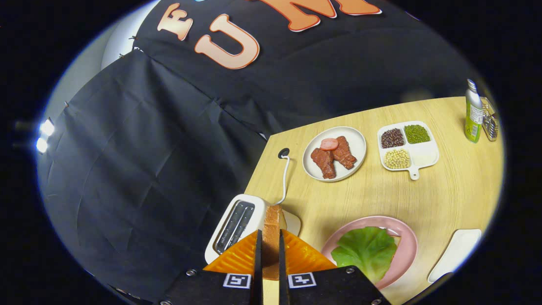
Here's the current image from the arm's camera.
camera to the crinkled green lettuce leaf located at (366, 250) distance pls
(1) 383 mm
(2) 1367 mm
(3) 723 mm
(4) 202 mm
4
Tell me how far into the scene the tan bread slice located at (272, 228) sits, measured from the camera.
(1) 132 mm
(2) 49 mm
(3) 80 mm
1
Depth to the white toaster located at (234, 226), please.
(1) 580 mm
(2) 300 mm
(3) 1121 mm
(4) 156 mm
2
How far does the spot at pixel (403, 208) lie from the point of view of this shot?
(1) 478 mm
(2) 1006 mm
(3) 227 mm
3
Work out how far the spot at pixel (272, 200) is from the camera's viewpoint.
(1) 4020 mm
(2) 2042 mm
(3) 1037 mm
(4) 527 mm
4
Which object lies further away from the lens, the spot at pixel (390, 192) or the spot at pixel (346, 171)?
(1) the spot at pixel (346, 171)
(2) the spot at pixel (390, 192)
1
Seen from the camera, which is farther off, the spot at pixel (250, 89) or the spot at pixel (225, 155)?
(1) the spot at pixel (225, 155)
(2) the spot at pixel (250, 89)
1
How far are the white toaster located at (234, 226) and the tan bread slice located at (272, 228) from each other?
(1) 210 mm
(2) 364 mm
1
